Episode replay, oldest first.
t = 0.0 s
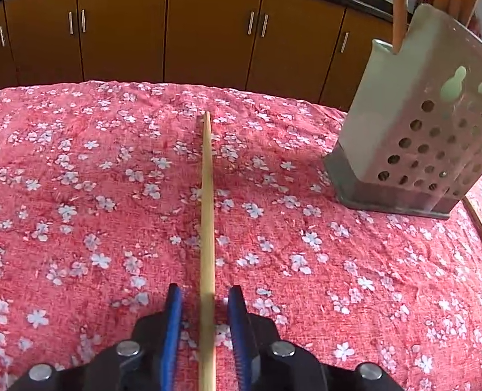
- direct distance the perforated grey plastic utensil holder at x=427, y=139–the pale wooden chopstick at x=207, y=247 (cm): 15.0
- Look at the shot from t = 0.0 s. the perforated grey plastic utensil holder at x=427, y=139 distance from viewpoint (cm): 15.3
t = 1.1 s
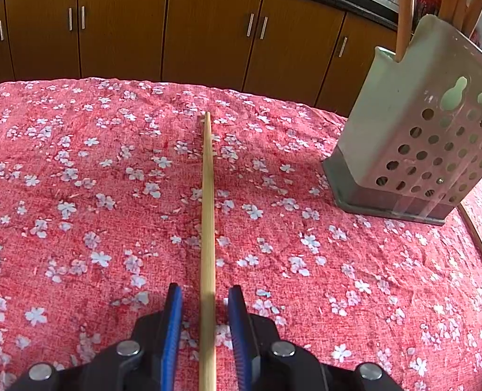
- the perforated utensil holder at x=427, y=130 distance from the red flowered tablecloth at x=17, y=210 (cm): 24.9
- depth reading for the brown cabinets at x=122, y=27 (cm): 99.1
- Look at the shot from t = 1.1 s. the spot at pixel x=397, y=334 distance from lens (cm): 13.4
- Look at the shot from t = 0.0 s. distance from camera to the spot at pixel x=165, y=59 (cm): 113.8
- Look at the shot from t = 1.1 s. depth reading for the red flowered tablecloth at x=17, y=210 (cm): 13.2
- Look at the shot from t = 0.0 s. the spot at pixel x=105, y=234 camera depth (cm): 13.8
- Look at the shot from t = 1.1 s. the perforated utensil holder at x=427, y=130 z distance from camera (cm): 14.7
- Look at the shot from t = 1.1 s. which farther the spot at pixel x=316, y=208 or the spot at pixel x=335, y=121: spot at pixel x=335, y=121
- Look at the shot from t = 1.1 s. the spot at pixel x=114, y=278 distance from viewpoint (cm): 12.2
